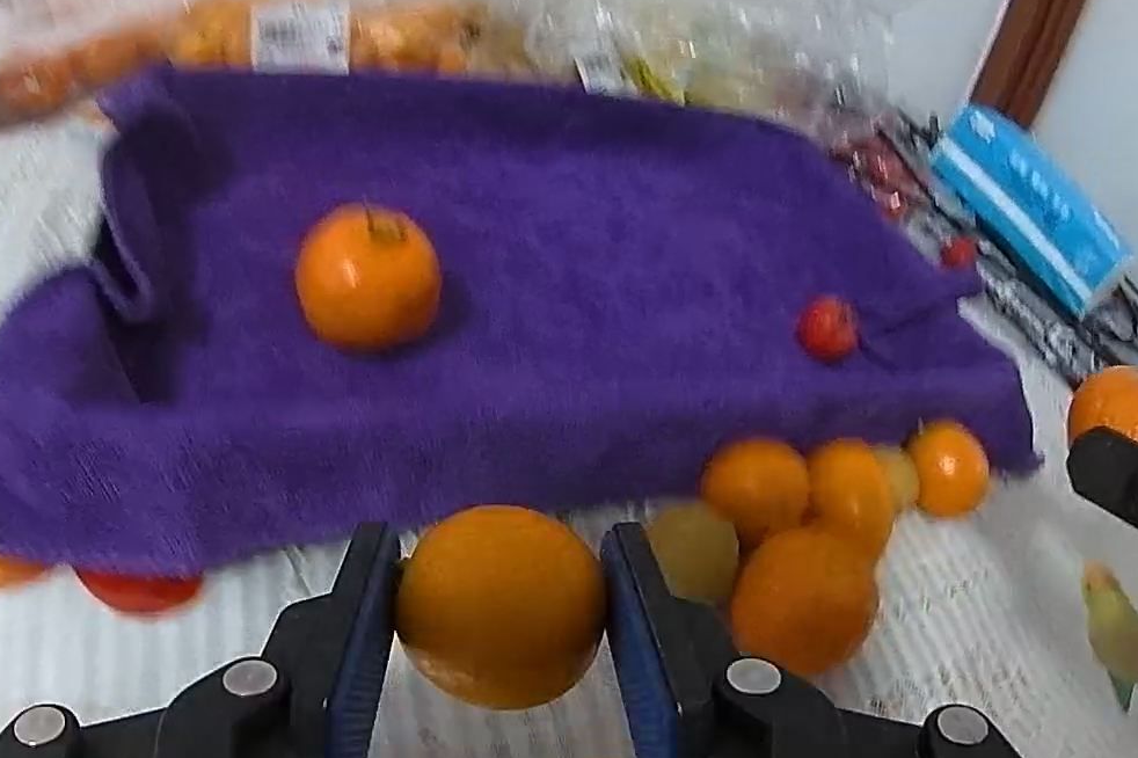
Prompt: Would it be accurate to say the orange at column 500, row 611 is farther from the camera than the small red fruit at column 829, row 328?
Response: no

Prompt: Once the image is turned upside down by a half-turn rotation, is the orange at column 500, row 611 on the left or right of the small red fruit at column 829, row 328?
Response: right

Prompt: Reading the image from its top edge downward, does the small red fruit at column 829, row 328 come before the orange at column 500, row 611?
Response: yes

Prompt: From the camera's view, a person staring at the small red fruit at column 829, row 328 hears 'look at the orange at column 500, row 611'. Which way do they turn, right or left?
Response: left

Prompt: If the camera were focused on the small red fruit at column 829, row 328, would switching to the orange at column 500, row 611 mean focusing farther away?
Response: no

